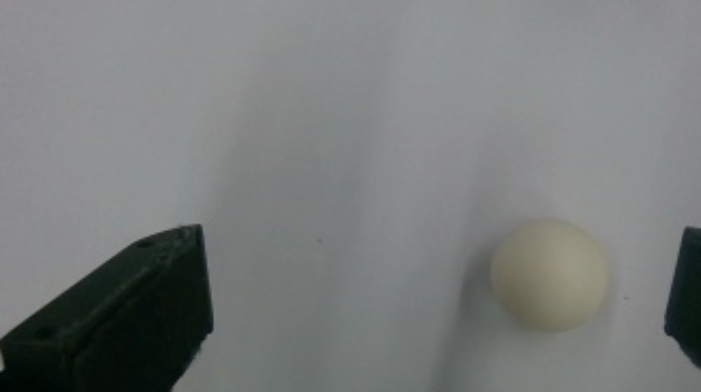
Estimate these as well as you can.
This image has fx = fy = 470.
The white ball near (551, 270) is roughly 0.039 m across.
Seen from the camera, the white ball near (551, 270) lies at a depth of 0.159 m.
